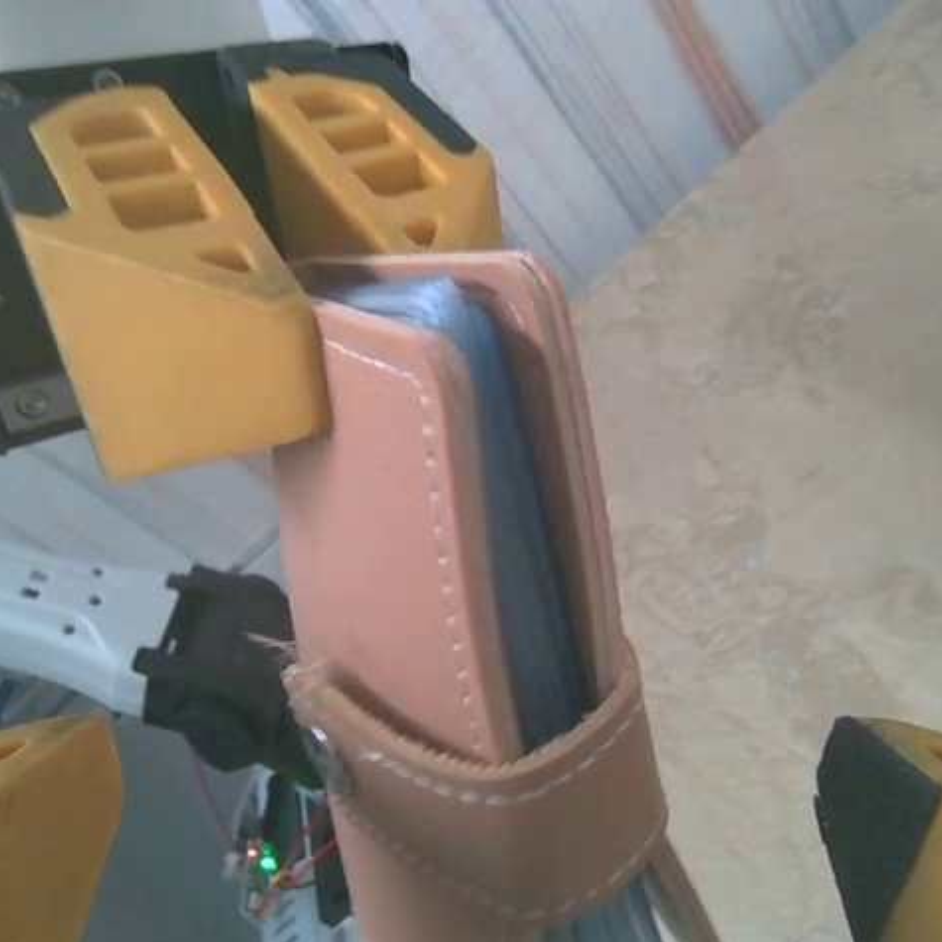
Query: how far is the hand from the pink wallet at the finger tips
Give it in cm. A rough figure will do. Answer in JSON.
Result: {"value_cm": 4}
